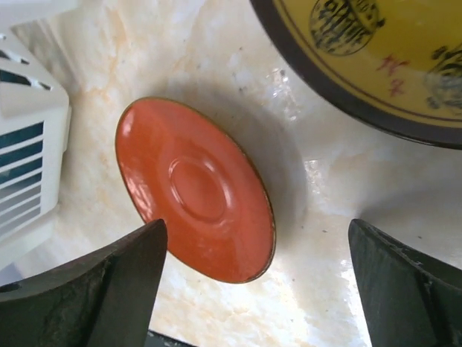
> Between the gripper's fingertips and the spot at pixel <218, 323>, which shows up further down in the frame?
the spot at pixel <218, 323>
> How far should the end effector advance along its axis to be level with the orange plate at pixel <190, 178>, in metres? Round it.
~0.04 metres
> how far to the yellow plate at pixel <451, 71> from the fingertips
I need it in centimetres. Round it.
~10 centimetres
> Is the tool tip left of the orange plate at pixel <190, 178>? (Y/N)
N
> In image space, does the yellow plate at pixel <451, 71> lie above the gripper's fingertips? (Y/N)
Y
